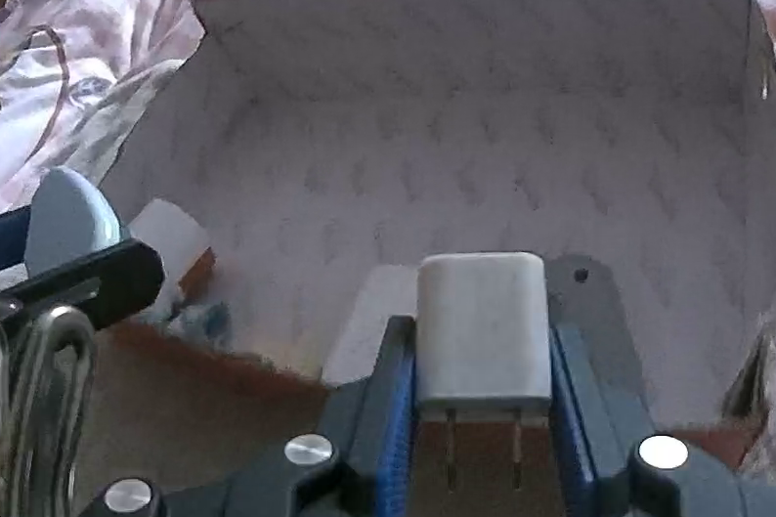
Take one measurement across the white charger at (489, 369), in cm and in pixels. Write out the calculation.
Real size ≈ 2.4 cm
Opposite edges: (415, 369), (551, 369)
Size in pixels = 551 - 415 = 136 px
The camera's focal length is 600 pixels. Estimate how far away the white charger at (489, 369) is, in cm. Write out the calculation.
Distance = focal length · real size / size in pixels = 600 · 2.4 / 136 = 10.6 cm
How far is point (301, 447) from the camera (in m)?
0.078
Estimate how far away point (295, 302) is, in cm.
23.2
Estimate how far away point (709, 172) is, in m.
0.223
